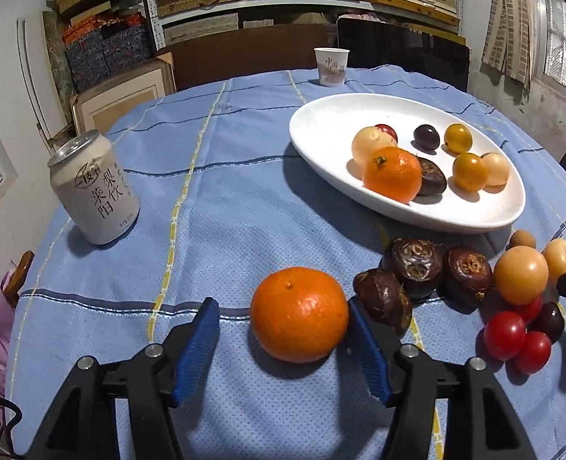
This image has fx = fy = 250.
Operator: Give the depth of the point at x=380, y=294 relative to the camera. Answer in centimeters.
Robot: 10.8
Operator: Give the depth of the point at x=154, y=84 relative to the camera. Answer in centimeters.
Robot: 97.7
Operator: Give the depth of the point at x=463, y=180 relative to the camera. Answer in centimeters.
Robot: 17.9
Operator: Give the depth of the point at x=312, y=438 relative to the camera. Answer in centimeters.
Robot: 8.5
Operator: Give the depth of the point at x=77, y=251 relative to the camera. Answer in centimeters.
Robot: 17.2
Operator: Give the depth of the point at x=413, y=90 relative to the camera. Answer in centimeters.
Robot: 45.7
